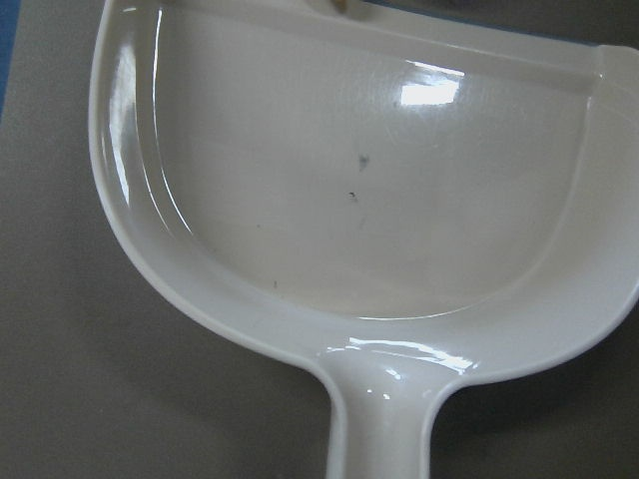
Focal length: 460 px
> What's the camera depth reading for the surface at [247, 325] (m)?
0.17 m
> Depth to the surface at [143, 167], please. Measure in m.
0.20 m
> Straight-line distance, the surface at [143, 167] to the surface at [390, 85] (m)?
0.12 m
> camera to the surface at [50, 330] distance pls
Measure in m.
0.19 m
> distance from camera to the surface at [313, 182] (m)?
0.21 m
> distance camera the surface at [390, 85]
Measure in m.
0.22 m
